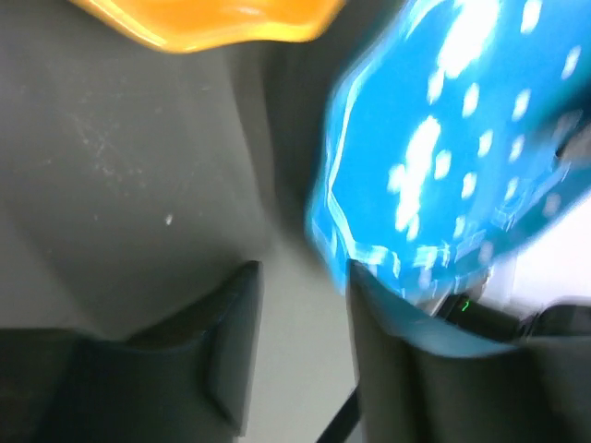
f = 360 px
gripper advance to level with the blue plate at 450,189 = 6.3 centimetres
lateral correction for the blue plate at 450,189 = Right
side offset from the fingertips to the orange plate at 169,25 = Left by 3.3 centimetres
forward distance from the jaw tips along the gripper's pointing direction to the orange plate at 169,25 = 1.2 centimetres
